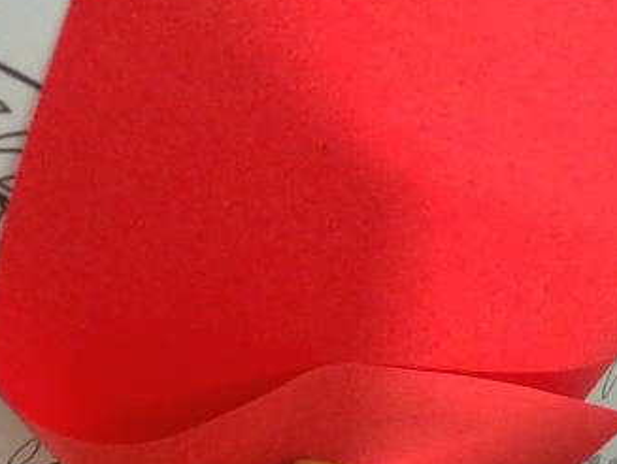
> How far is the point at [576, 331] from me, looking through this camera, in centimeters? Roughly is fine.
The depth of the point at [576, 331] is 11 cm.
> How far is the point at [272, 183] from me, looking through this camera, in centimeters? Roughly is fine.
The depth of the point at [272, 183] is 7 cm.
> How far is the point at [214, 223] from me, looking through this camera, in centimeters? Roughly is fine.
The depth of the point at [214, 223] is 6 cm.
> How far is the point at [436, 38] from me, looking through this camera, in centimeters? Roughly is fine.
The depth of the point at [436, 38] is 7 cm.
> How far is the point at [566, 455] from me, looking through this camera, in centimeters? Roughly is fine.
The depth of the point at [566, 455] is 12 cm.
